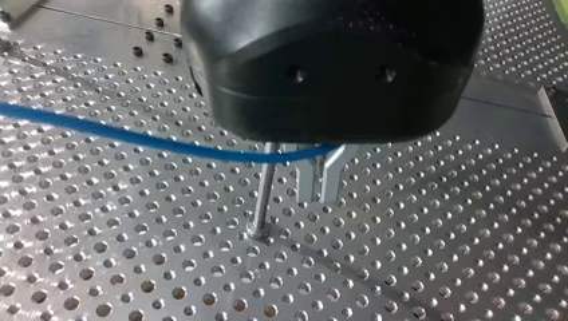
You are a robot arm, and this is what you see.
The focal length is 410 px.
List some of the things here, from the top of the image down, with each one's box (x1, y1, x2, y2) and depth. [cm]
- small black screw: [0, 39, 13, 52], 39.1 cm
- metal rod: [248, 143, 280, 239], 29.5 cm

